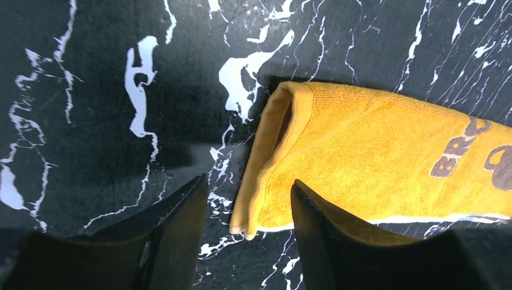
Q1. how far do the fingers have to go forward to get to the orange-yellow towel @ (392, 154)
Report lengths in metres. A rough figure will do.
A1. Close to 0.05 m.

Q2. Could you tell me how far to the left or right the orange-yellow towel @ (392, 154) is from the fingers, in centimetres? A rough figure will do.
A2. 12 cm right or so.

